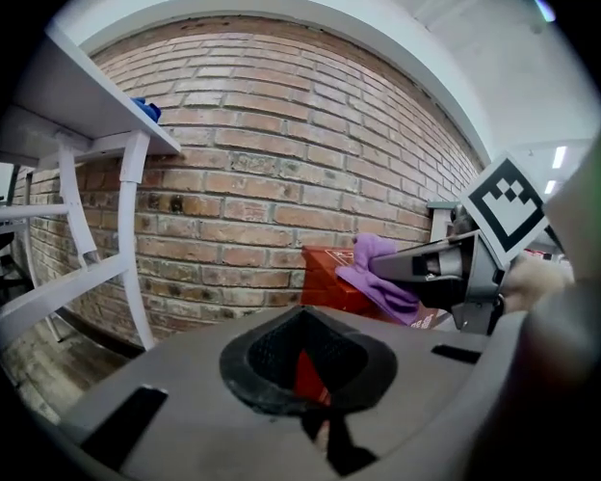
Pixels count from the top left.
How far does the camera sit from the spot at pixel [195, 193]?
29.3 cm
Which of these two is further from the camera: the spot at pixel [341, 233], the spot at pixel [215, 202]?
the spot at pixel [341, 233]
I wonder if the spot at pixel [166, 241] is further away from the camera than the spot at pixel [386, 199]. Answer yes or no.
no
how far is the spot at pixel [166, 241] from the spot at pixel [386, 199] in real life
65.8 cm
